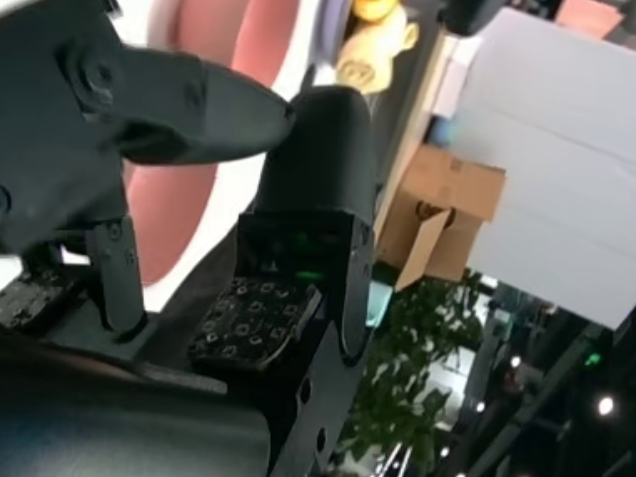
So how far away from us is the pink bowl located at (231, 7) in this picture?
The camera sees the pink bowl located at (231, 7) at a depth of 0.39 meters.
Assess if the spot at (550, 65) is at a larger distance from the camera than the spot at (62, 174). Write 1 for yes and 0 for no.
1
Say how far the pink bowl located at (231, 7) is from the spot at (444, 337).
The 3D distance between the pink bowl located at (231, 7) and the spot at (444, 337) comes to 3.82 meters.
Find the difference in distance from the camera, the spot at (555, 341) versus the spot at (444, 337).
Taking the spot at (444, 337) as the reference, the spot at (555, 341) is farther away by 1.24 meters.
